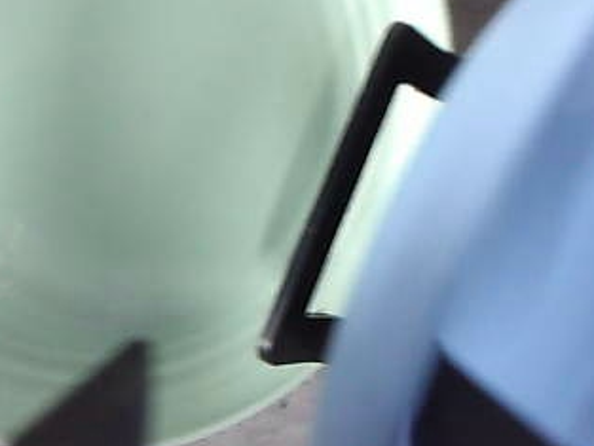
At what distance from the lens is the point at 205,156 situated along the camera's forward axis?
0.890 feet

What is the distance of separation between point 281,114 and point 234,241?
0.045 m

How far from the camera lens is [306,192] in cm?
28.5

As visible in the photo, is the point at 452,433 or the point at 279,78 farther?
the point at 279,78

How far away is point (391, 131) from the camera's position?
27.6 centimetres

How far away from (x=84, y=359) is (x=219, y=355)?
0.145 ft

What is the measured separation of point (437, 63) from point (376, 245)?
0.159m

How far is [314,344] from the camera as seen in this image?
0.268 m

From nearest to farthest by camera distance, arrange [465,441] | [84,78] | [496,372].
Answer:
1. [465,441]
2. [496,372]
3. [84,78]

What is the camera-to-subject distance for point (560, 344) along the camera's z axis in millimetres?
194

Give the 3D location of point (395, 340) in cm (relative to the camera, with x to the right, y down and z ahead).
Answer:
(1.2, 1.5, 11.0)

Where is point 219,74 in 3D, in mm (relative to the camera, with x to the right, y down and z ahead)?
(-24, -47, 266)

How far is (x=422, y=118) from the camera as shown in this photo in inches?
10.83

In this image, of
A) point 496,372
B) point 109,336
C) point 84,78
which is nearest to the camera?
point 496,372

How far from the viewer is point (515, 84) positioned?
10.9 centimetres

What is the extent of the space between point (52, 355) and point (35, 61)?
86mm

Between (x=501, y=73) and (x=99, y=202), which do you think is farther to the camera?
(x=99, y=202)

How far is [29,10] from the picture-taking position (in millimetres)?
228

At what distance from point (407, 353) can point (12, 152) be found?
16.2 centimetres

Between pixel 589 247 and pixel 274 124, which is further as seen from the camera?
pixel 274 124

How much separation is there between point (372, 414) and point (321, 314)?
6.34 inches

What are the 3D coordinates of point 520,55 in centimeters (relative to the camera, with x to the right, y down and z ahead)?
(2.9, -2.2, 11.1)

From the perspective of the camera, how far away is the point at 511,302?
0.568 ft
